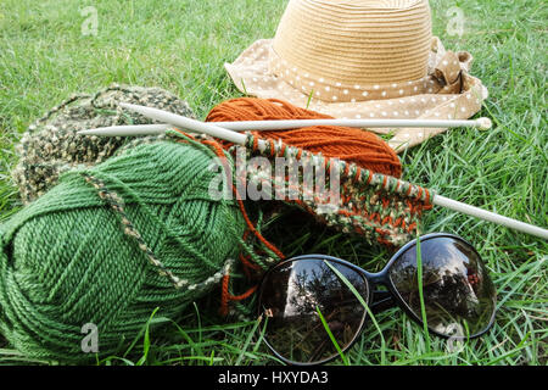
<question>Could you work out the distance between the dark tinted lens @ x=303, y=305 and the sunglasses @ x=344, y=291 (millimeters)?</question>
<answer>28 millimeters or so.</answer>
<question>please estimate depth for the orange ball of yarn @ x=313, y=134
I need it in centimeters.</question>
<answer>Around 39.0 centimeters.</answer>
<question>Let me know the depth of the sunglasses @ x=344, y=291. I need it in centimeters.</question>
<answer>That's 34.6 centimeters.</answer>
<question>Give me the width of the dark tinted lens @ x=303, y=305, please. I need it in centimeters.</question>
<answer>6.9 centimeters, roughly.</answer>
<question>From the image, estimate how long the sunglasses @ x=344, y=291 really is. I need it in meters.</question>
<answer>Looks like 0.153 meters.</answer>
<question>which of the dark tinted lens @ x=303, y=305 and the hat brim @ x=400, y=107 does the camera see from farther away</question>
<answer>The hat brim is further away.</answer>
